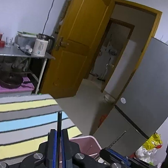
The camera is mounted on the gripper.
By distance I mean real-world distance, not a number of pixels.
Between point (107, 8) and point (106, 96), the distance is 197 centimetres.
Point (107, 8) lies at roughly 160 centimetres from the camera.
The z-distance from the camera to point (88, 166) is 6 centimetres.
